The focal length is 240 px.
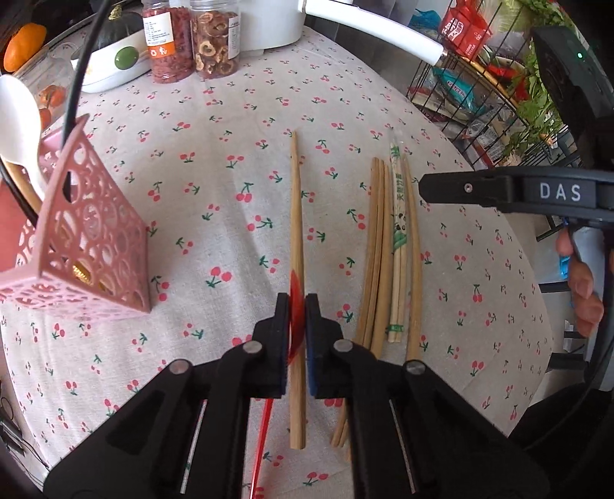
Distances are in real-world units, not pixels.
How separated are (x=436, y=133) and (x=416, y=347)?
0.264 meters

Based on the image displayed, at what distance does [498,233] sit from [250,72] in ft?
1.165

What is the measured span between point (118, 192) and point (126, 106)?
0.185m

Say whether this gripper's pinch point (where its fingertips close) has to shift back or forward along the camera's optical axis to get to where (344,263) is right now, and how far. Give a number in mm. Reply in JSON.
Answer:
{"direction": "forward", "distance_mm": 29}

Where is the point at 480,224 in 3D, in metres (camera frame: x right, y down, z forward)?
(0.196, -0.018, 0.196)

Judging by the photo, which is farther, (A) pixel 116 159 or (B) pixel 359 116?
(B) pixel 359 116

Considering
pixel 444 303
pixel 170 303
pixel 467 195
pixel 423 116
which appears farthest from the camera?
pixel 423 116

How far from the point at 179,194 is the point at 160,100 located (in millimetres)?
146

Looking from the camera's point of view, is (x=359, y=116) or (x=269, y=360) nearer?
(x=269, y=360)

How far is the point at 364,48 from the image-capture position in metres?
0.624

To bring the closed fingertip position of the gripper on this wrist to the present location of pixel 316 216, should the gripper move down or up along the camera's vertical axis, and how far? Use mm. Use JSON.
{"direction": "up", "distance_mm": 53}

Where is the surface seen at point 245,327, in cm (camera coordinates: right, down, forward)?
(-3.1, 5.2, 13.3)

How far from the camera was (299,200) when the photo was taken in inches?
6.38

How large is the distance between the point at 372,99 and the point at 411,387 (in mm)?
309

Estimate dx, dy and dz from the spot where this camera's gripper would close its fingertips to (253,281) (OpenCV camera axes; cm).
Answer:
(-2.6, -1.0, 1.4)

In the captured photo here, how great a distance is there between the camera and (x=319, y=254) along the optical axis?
160mm

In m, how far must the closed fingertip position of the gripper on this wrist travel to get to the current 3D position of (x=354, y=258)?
0.057

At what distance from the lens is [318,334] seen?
8.5 cm

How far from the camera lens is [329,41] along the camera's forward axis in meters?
0.322

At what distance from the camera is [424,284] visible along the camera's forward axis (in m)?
0.162

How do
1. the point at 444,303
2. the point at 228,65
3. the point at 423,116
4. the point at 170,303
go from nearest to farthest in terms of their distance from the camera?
the point at 170,303 → the point at 444,303 → the point at 228,65 → the point at 423,116

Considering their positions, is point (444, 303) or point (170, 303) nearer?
point (170, 303)

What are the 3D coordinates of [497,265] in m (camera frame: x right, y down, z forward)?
(0.207, 0.024, 0.177)

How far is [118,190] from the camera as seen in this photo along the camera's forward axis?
107 millimetres

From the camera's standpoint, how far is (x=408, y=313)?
151 mm

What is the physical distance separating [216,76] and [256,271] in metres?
0.247

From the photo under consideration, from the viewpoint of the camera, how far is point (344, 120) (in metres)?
0.225
